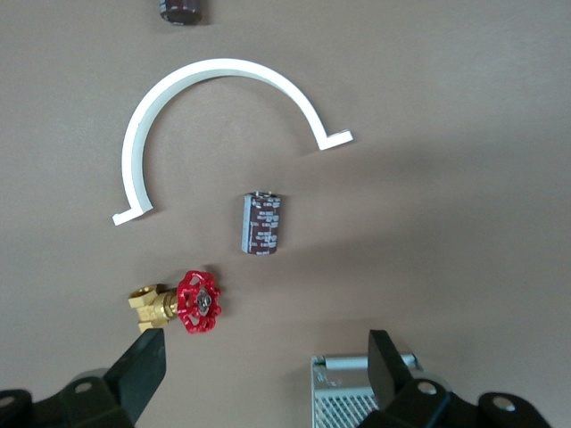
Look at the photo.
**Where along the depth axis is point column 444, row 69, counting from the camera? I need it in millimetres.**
273

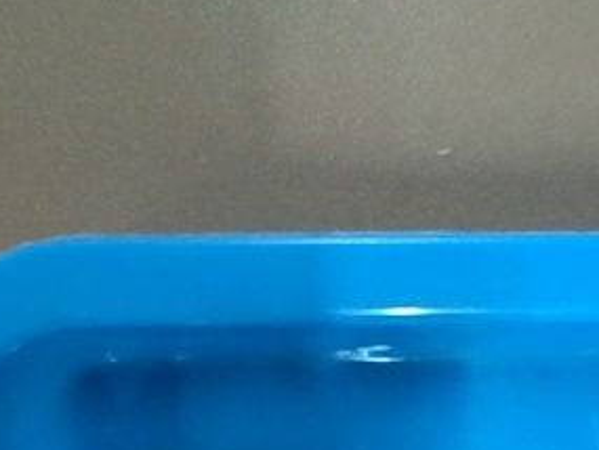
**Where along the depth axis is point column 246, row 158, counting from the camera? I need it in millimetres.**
159

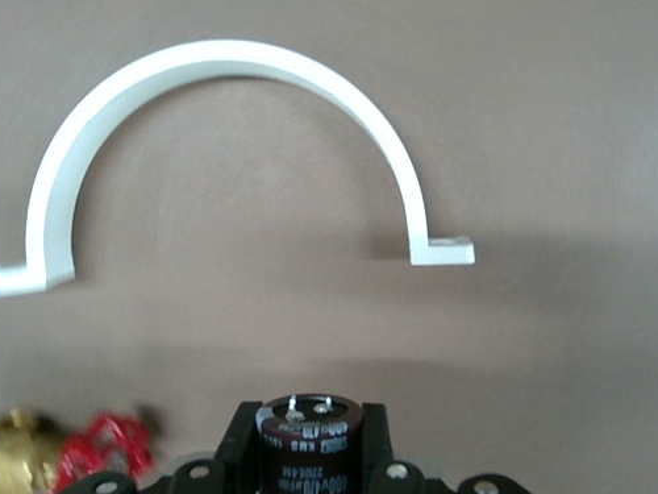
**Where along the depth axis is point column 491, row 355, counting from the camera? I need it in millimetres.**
229

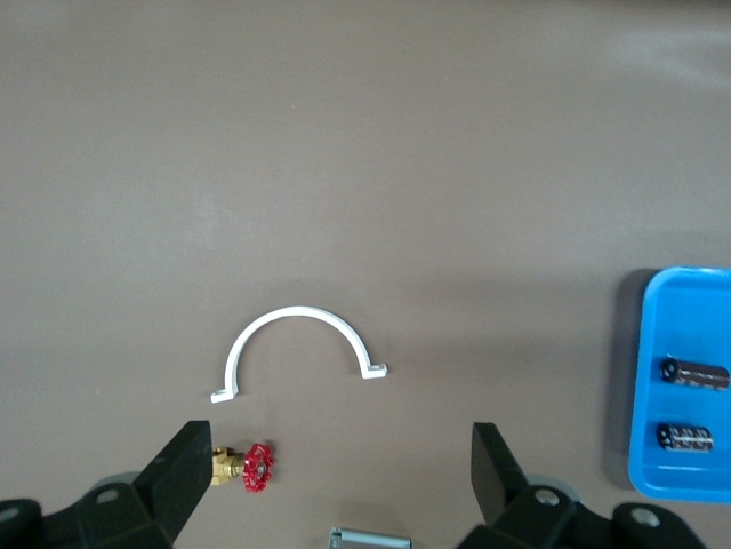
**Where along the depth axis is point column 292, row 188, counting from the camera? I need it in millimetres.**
508

